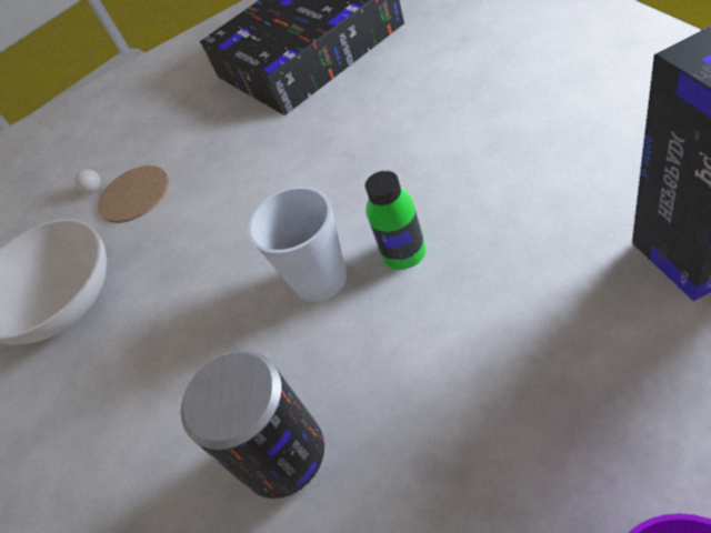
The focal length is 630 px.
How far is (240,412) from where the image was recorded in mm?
419

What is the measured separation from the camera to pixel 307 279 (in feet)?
1.851

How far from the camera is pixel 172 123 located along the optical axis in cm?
85.6

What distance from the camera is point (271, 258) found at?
540mm

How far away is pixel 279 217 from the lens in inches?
23.05

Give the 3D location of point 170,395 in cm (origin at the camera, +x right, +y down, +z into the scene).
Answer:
(-17.1, 12.0, 57.9)

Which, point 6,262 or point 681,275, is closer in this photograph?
point 681,275

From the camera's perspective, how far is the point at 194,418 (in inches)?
16.75

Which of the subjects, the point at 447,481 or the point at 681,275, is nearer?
the point at 447,481

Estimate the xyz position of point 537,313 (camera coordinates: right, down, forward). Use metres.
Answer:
(0.154, 0.040, 0.531)

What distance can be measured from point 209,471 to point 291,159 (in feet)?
1.225

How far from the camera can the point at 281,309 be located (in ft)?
1.992

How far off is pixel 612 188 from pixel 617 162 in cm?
3.4

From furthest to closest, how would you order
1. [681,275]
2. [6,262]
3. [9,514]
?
1. [6,262]
2. [9,514]
3. [681,275]

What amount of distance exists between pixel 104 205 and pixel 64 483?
13.88 inches

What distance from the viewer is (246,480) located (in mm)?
459

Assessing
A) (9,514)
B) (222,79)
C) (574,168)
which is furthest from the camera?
(222,79)

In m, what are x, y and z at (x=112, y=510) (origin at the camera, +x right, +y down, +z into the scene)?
(-0.203, 0.203, 0.523)

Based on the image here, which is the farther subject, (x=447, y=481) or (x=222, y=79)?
(x=222, y=79)

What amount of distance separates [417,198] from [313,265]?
6.22 inches

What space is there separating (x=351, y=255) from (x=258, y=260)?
0.102m

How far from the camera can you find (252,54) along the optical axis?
0.792 meters

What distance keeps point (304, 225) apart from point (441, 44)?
1.168 feet
